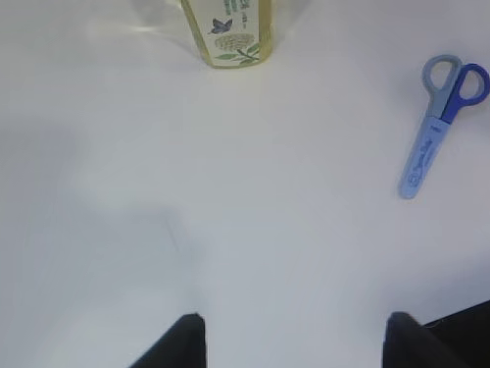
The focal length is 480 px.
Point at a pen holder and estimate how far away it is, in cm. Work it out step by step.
Location: (231, 29)
Edges: (193, 34), (271, 34)
Span in pixels = 271 − 193 = 78 px
True span ≈ 5.8 cm
Distance from the camera = focal length × true span / span in pixels = 480 × 5.8 / 78 = 35.7 cm
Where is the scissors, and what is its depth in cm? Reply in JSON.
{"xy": [447, 102], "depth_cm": 38.8}
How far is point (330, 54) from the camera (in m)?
0.396
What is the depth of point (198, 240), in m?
0.380
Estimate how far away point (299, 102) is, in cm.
39.2
